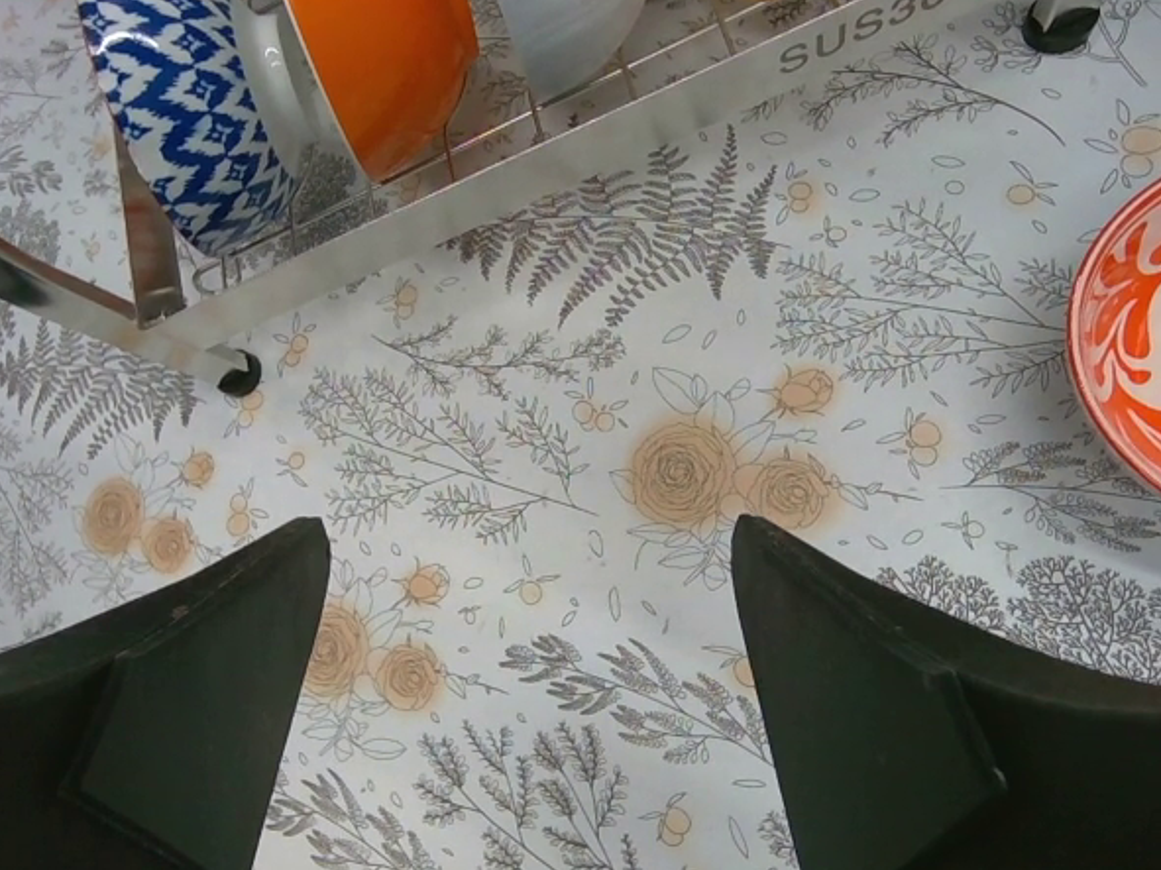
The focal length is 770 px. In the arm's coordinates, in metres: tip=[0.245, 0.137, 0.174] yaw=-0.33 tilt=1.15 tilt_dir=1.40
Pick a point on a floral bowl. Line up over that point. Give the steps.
Floral bowl: at (213, 150)
Where the gripper would land: (670, 584)
Gap right in the image ≈ -0.139 m
Gap up in the image ≈ 0.149 m
Image right, in the arm's axes = (cos(yaw), sin(yaw)) = (cos(-0.33), sin(-0.33)) = (0.946, -0.324)
Image up, in the arm's axes = (-sin(yaw), cos(yaw)) = (0.324, 0.946)
Move = gap right × image right + gap up × image up = -0.139 × (0.946, -0.324) + 0.149 × (0.324, 0.946) = (-0.083, 0.186) m
Goal = tip + move = (0.245, 0.137) + (-0.083, 0.186) = (0.162, 0.323) m
Distance to move = √((-0.083)² + 0.186²) = 0.204 m
Lined up before moving (within 0.02 m)? 0.204 ≥ 0.02, so no
